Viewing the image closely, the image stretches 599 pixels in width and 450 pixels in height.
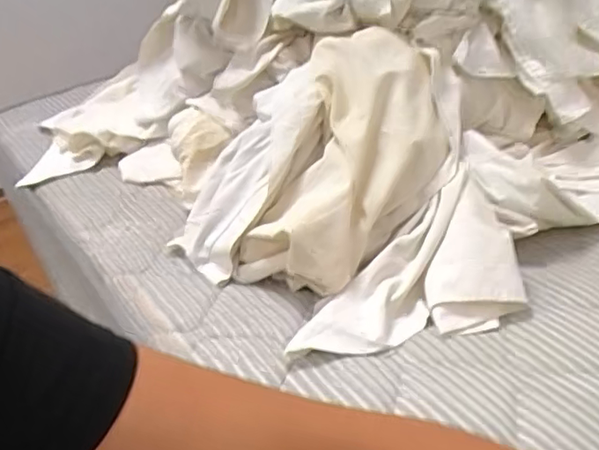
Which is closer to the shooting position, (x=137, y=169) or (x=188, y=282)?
(x=188, y=282)

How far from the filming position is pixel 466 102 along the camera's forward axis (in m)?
0.878

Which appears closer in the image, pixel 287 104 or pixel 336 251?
pixel 336 251

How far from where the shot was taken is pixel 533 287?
676 mm

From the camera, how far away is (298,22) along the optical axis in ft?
2.684

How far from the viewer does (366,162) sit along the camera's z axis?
0.706 m

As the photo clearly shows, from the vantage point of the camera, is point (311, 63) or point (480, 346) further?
point (311, 63)

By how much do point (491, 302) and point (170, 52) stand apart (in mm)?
726

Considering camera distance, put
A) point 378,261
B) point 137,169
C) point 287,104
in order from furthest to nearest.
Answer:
point 137,169, point 287,104, point 378,261

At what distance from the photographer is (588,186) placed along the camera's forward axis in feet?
2.797

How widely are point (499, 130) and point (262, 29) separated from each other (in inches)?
15.46

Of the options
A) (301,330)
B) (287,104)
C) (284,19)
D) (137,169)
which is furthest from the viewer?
(137,169)

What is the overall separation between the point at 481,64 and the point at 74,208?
0.675 meters

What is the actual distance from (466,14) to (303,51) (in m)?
0.248

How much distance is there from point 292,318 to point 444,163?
267 millimetres

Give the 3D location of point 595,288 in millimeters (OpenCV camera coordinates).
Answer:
(341, 73, 673)

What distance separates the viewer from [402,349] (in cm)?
60.1

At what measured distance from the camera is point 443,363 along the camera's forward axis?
1.912ft

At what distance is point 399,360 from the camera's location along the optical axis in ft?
1.926

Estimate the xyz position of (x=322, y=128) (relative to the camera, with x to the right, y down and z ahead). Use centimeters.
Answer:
(2.9, -12.1, 73.0)

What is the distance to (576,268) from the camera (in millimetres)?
717

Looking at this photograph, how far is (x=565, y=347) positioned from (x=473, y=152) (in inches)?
10.62

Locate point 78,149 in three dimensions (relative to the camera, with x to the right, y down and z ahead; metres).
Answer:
(-0.396, -0.135, 1.047)
